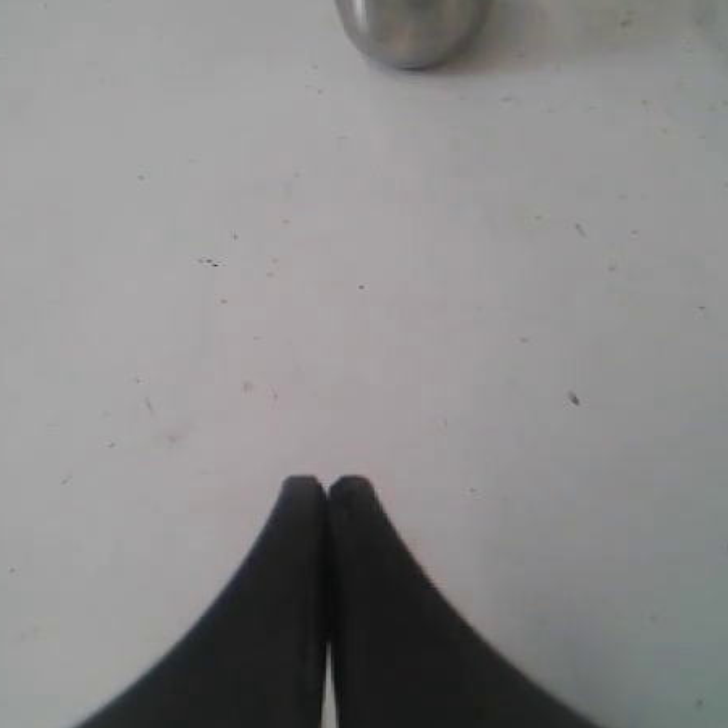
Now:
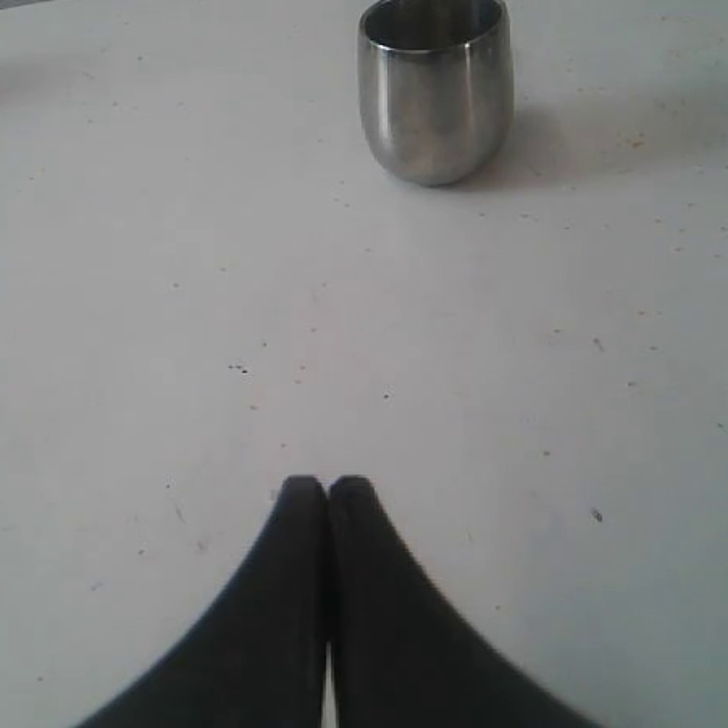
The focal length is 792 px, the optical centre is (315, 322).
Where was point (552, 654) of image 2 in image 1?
[528, 535]
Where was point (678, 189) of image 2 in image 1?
[666, 69]
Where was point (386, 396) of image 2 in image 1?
[361, 287]
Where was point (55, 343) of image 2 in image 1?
[15, 239]
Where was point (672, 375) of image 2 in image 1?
[654, 259]
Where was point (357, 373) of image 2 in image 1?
[331, 265]
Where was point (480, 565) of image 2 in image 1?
[456, 452]
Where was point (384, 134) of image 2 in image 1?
[359, 10]
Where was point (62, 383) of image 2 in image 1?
[23, 280]
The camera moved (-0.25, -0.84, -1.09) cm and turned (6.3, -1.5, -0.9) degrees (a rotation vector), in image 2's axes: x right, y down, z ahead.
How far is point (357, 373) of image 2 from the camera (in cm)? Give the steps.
Match in image 1: (331, 265)
Lens distortion: small
Corrected for the turn = (331, 265) rotated by (-6.3, 1.5, 0.9) degrees = (352, 353)
Disparity in y = 353 − 373 = -20 px
Pixels from centre = 353 − 322 = 31 px
Depth = (focal length × move down − pixels from centre × move ahead) ÷ disparity = (792 × (-0.84) − 31 × (-1.09)) ÷ (-20) = (-665.28 − (-33.79)) ÷ (-20) = -631.49 ÷ (-20) = 31.6 cm
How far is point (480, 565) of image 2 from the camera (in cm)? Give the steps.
Match in image 1: (456, 452)
Lens distortion: small
Corrected for the turn = (456, 452) rotated by (-6.3, 1.5, 0.9) degrees = (478, 547)
Disparity in y = 547 − 565 = -18 px
Pixels from centre = 547 − 322 = 225 px
Depth = (focal length × move down − pixels from centre × move ahead) ÷ disparity = (792 × (-0.84) − 225 × (-1.09)) ÷ (-18) = (-665.28 − (-245.25)) ÷ (-18) = -420.03 ÷ (-18) = 23.3 cm
